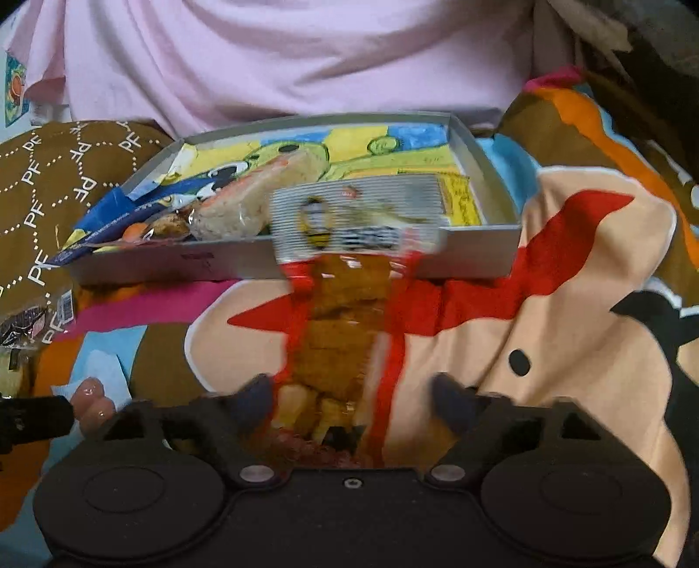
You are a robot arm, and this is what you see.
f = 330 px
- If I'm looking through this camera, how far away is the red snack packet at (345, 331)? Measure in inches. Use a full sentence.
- The red snack packet at (345, 331) is at a depth of 5.6 in.
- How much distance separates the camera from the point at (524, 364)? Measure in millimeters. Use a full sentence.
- From the lens, the point at (524, 364) is about 136 mm away.
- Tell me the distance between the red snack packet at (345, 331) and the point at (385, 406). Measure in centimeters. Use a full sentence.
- The segment joining the red snack packet at (345, 331) and the point at (385, 406) has a length of 3.7 cm.
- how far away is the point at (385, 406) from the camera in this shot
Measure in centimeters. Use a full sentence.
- The point at (385, 406) appears at a camera distance of 13.6 cm.
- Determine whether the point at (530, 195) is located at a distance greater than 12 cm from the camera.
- Yes
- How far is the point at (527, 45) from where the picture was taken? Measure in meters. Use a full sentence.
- In this image, the depth of the point at (527, 45) is roughly 0.304 m.
